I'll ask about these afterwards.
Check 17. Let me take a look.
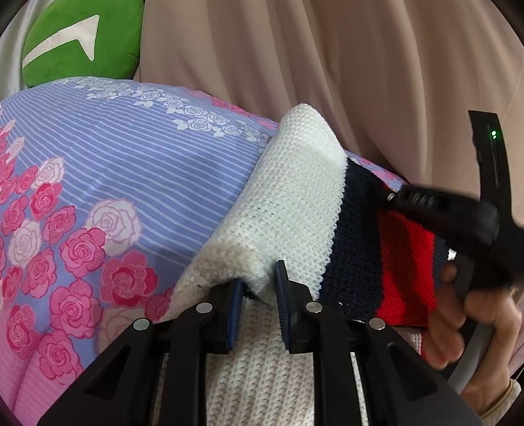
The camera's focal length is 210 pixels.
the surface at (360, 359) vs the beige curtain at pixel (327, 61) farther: beige curtain at pixel (327, 61)
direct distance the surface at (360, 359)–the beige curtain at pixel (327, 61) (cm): 32.5
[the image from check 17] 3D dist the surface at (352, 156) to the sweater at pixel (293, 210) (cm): 23.9
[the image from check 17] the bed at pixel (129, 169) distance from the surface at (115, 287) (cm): 8.5
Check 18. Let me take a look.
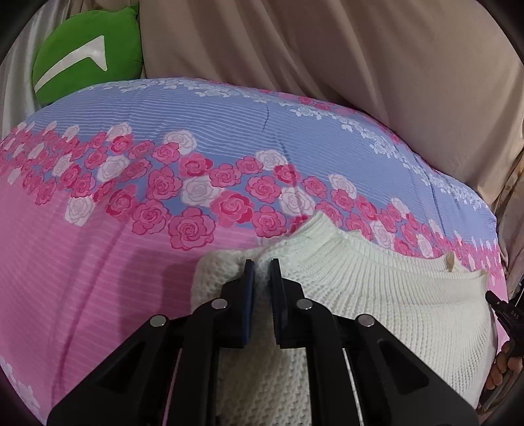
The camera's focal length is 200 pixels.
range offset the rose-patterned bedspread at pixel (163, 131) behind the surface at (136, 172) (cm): 4.3
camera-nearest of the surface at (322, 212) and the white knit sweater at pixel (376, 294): white knit sweater at pixel (376, 294)
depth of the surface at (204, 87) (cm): 26.9
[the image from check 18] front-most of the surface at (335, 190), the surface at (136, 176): surface at (136, 176)
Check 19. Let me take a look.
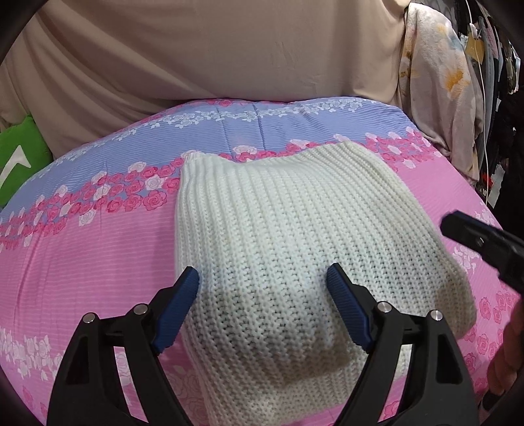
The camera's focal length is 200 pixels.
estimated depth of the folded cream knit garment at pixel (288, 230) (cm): 13.1
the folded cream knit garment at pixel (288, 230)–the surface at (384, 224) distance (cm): 7.4
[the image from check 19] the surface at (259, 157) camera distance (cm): 31.1
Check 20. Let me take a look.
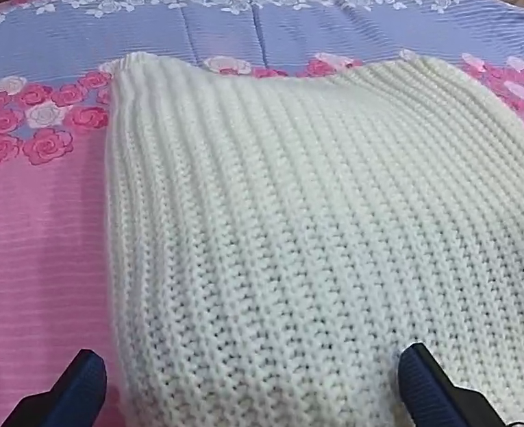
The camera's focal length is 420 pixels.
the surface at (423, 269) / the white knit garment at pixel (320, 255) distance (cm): 3.6
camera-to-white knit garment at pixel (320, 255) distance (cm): 13.2
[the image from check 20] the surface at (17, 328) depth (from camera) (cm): 16.6
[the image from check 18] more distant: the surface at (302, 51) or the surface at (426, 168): surface at (426, 168)
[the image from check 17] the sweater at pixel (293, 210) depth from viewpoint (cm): 13.1
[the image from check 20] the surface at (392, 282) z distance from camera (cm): 12.9
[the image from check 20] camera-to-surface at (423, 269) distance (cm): 13.3
